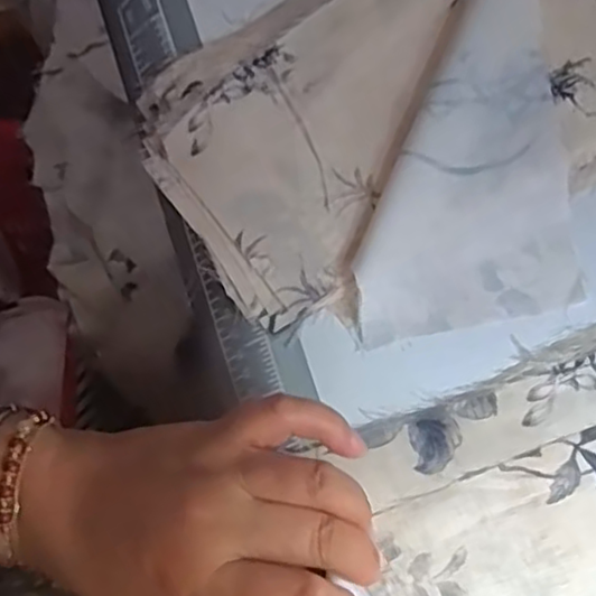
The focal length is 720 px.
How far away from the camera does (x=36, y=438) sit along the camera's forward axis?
0.916 feet

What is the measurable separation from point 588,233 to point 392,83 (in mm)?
116

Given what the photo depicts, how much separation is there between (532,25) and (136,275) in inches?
14.36

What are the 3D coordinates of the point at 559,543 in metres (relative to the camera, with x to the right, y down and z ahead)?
(0.111, 0.104, 0.289)

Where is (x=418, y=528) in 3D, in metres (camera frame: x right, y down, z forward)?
(0.051, 0.097, 0.291)

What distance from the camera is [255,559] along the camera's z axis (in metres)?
0.234

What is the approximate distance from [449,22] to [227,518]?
0.263 metres

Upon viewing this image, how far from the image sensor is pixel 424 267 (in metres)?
0.335

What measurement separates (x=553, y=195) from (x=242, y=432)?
19.2 centimetres

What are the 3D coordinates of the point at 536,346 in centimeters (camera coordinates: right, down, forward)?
(10.9, 2.3, 32.8)

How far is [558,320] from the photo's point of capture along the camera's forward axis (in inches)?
13.08

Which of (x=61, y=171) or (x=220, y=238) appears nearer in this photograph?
(x=220, y=238)

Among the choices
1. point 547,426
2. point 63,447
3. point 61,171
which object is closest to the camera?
point 63,447

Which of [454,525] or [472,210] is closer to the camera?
[454,525]

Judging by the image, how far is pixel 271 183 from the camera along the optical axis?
343 mm

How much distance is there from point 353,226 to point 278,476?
0.438ft

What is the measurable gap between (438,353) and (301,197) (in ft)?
0.308

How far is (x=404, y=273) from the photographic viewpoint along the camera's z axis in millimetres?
333

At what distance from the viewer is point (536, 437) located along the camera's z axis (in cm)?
30.7

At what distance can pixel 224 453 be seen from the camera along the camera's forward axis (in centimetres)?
25.4

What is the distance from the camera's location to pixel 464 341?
329 mm

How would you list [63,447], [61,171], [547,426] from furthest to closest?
[61,171], [547,426], [63,447]
